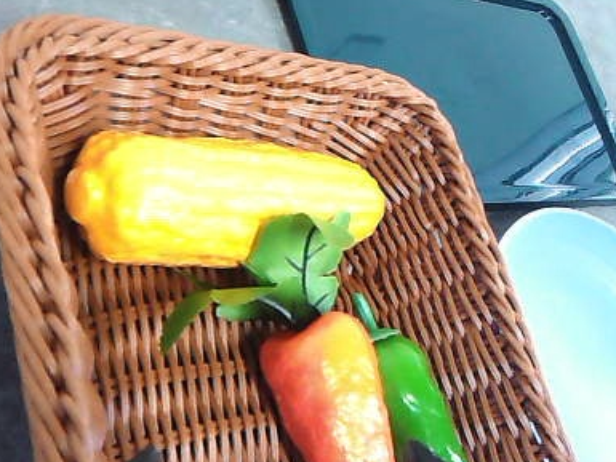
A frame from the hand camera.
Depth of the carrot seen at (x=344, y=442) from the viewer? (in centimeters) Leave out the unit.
24.5
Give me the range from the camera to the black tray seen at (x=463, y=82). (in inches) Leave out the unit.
18.1
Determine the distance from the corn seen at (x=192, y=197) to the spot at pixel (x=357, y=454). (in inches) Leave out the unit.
4.1
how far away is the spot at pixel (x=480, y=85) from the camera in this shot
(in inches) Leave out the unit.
18.5
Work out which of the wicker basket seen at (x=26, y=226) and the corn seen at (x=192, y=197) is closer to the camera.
wicker basket
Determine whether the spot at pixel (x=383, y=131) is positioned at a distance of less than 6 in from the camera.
No
